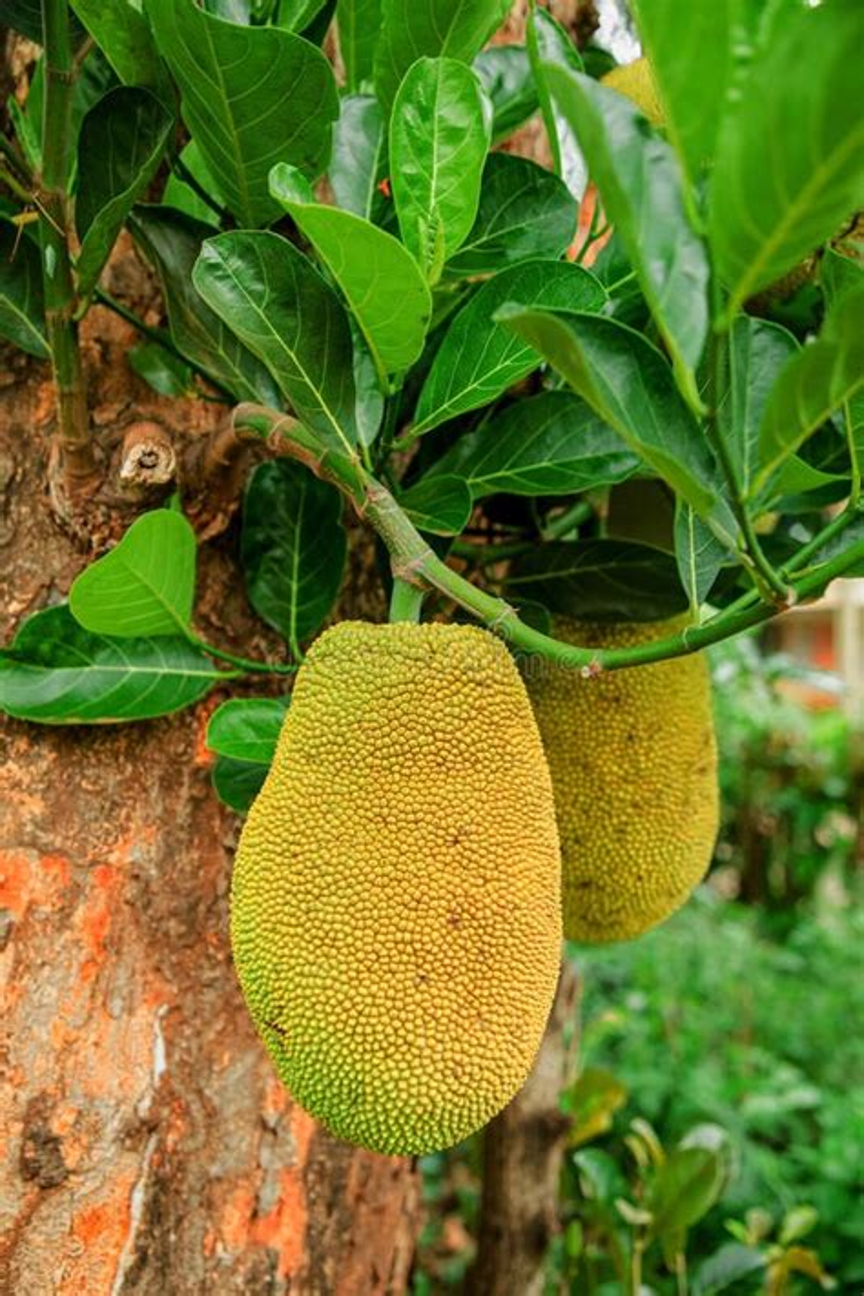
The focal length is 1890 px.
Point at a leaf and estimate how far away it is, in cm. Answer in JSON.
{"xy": [642, 210], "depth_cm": 91.3}
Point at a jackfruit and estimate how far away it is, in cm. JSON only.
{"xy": [403, 884], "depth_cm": 115.4}
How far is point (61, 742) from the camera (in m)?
1.41
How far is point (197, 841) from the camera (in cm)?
147.5
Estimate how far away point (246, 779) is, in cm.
139.3
